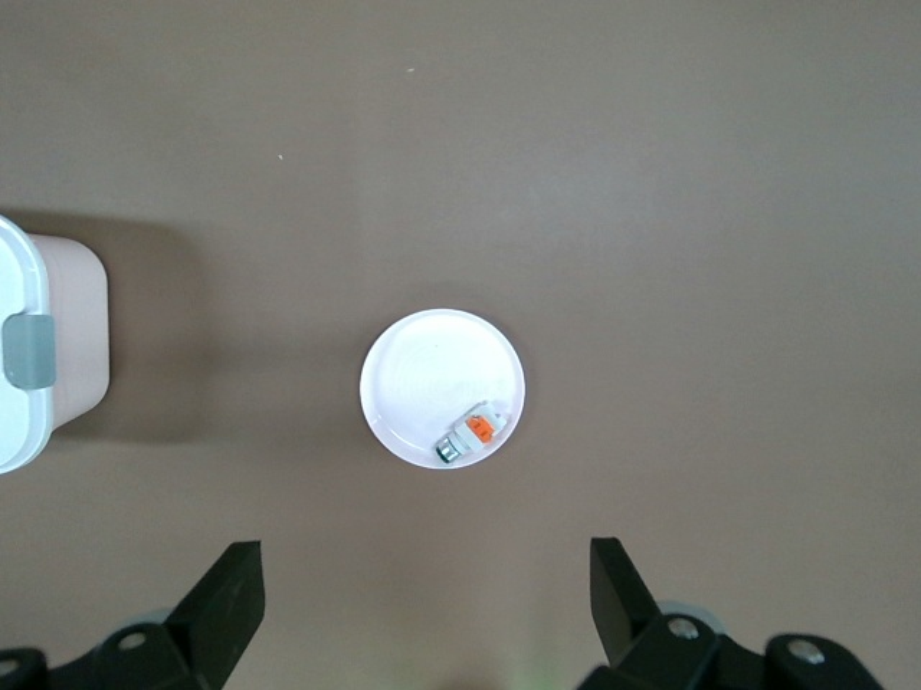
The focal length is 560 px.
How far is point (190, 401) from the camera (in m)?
0.642
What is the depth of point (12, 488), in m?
0.655
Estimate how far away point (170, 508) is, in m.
0.661
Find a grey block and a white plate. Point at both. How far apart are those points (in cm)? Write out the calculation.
Grey block: pixel (471, 436), depth ≈ 62.5 cm
White plate: pixel (419, 367), depth ≈ 63.0 cm
Offset in the image plane ≈ 9.7 cm
Depth offset = 63.0 − 62.5 = 0.5 cm
Total distance = √(offset in the image plane² + depth offset²) = √(9.7² + 0.5²) = 9.7 cm
